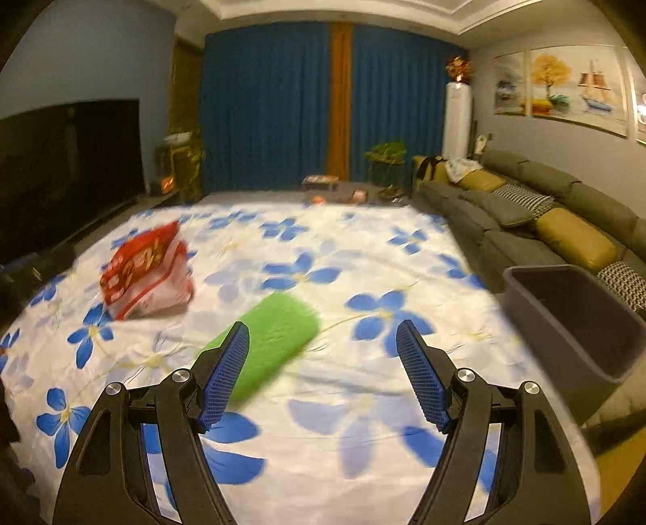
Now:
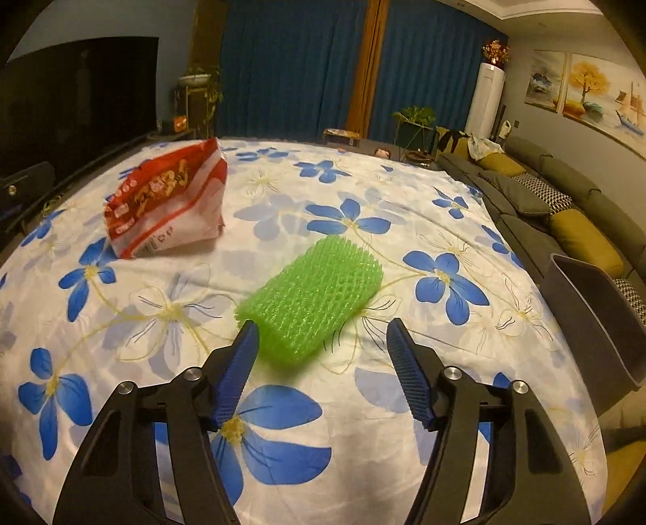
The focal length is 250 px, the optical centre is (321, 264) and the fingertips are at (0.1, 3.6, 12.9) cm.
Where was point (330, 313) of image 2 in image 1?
[263, 357]
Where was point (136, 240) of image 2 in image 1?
[127, 305]
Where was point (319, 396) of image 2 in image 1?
[259, 420]
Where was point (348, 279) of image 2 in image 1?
[283, 330]
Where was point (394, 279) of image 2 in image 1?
[334, 323]
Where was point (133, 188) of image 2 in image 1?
[120, 263]
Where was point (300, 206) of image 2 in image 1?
[259, 267]
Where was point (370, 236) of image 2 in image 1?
[317, 287]
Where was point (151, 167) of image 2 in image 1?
[133, 246]
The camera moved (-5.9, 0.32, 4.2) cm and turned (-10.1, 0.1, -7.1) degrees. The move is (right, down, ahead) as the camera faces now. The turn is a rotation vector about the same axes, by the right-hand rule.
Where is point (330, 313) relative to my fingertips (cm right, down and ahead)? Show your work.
Match in image 1: (263, 357)
Lens distortion: small
Without the rotation = (263, 357) rotated by (10.1, -0.1, 7.1) degrees = (257, 302)
Shift in x = 257 - 330 = -73 px
Pixels from centre = 257 - 321 = -64 px
Depth = (focal length × move right - pixels from centre × move ahead) / shift = (250 × (-5.9) - (-64) × 4.2) / (-73) = (-1475 - (-268.8)) / (-73) = -1206.2 / (-73) = 16.5 cm
Right of the camera = (x - centre x) × depth / focal length = (330 - 321) × 16.5 / 250 = 0.6 cm
Down from the camera = (y - centre y) × depth / focal length = (313 - 264) × 16.5 / 250 = 3.2 cm
From the fingertips = (right, down, depth) - fingertips = (0.6, 3.2, 16.5) - (0.1, 3.6, 12.9) = (0.5, -0.4, 3.6) cm
If I closed now, would that point be between the fingertips? no
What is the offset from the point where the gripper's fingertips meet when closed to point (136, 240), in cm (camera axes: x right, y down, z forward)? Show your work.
Match in image 1: (127, 305)
Lens distortion: too large to triangulate
Depth by eye ≈ 19.2 cm
Right of the camera ≈ -17.9 cm
Down from the camera ≈ -2.3 cm
From the fingertips = (right, down, depth) - fingertips = (-17.9, -2.3, 19.2) - (0.1, 3.6, 12.9) = (-18.0, -5.9, 6.3) cm
If I closed now, would that point be between the fingertips? no
